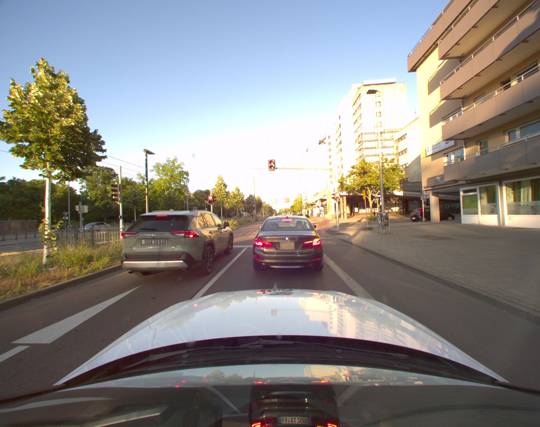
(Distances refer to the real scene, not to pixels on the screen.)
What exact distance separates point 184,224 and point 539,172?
16401mm

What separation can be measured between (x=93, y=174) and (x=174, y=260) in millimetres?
5753

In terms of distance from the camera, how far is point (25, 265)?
18.1 ft

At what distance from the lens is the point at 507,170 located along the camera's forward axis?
35.9 feet

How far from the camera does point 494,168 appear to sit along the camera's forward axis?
1052 cm

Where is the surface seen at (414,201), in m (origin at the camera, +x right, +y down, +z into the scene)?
(30.32, -2.19, 43.41)

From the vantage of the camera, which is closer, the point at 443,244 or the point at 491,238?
the point at 443,244

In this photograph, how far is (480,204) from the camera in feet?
43.4

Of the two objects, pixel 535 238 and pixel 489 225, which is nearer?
pixel 535 238

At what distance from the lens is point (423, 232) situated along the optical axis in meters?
11.2

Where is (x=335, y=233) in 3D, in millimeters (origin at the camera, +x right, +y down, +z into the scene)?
(4483, 1493, 14697)

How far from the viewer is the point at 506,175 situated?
1142 cm

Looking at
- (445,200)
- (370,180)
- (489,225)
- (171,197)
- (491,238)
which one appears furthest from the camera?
(445,200)

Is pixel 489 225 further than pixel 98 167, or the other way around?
pixel 489 225

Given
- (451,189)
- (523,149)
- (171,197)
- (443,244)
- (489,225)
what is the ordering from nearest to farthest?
(443,244)
(523,149)
(489,225)
(451,189)
(171,197)

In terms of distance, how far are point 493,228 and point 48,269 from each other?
729 inches

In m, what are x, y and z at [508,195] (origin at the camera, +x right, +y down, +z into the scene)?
(13.73, -0.97, 11.80)

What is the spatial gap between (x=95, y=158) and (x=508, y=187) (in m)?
20.4

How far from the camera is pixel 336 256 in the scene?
700 centimetres

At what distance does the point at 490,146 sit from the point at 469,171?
2.20 meters

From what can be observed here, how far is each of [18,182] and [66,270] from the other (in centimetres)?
6603

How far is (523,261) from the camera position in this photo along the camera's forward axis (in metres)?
4.86

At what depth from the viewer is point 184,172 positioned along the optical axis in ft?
222
